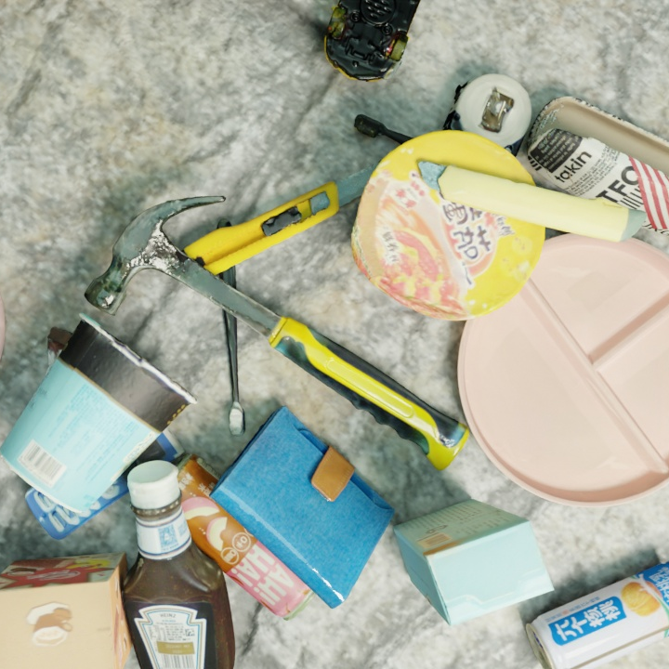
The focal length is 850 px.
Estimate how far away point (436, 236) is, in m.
0.612
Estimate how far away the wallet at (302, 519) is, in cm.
67.4
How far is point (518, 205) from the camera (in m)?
0.598
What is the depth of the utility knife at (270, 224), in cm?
69.9
